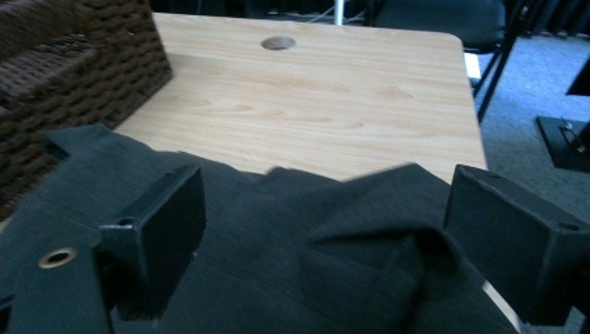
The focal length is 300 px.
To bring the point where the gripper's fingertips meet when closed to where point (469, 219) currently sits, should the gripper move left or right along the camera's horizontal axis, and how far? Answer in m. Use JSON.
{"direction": "right", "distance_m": 0.039}

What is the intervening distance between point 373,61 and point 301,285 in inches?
12.65

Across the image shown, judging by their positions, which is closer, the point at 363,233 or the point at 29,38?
the point at 363,233

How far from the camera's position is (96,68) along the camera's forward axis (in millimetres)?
274

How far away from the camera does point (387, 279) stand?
0.442ft

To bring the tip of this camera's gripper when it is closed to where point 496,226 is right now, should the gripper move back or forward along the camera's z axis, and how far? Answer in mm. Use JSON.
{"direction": "back", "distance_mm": 40}

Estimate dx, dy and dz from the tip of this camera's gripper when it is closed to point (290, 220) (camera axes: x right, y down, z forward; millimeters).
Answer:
(-11, 23, 56)

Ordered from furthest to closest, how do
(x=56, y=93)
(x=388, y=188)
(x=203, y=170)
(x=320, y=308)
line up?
(x=56, y=93)
(x=203, y=170)
(x=388, y=188)
(x=320, y=308)

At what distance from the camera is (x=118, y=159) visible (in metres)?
0.191

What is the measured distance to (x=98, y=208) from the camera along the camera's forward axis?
16.8cm

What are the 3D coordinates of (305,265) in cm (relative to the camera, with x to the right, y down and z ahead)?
(0.5, 4.9, 15.1)

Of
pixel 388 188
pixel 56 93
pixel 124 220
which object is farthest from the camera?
pixel 56 93

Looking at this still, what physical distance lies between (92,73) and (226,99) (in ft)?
0.410

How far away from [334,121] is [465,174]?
0.724ft

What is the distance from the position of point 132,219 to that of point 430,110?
304 millimetres

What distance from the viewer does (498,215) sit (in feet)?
0.235

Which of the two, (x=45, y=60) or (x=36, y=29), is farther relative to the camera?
(x=45, y=60)

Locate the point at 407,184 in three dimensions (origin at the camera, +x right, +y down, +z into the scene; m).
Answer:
(0.063, 0.010, 0.168)

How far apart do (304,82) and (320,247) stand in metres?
0.243

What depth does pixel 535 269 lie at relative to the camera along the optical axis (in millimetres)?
62

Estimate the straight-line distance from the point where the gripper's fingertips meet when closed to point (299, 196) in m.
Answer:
0.063

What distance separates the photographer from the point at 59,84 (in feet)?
0.803

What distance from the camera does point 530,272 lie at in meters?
0.063

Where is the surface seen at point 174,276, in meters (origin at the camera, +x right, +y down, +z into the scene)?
(-0.029, 0.027, 0.074)

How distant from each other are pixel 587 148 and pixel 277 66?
135.3cm

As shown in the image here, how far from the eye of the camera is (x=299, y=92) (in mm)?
340
